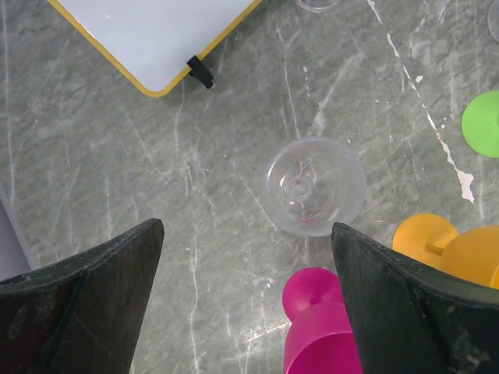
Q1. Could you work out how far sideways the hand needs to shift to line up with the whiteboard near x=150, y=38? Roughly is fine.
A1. 4 inches left

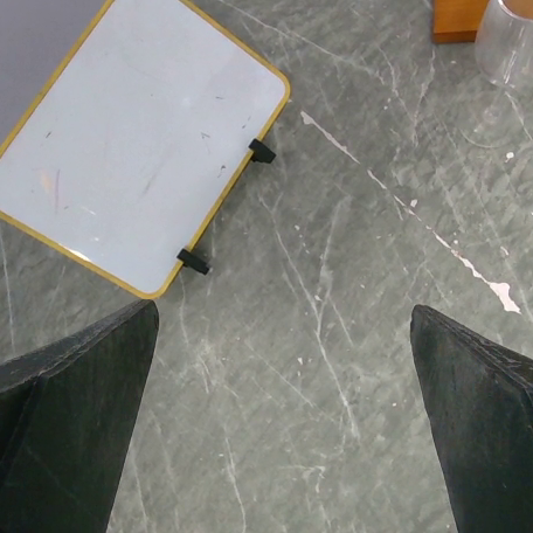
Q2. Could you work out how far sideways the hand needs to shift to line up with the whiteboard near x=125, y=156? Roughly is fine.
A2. 7 inches left

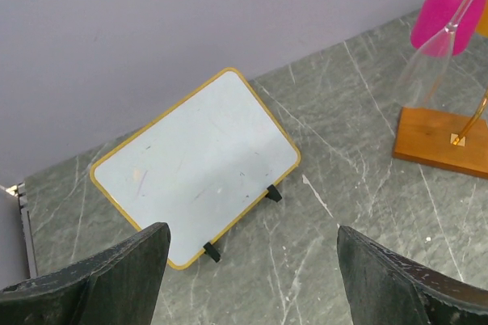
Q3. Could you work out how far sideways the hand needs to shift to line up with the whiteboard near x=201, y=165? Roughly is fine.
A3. 4 inches left

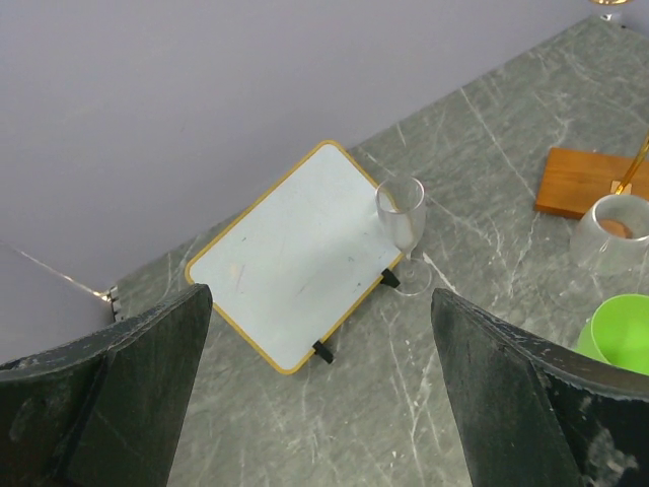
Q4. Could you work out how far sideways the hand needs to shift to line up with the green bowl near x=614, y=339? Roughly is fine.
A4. 12 inches right

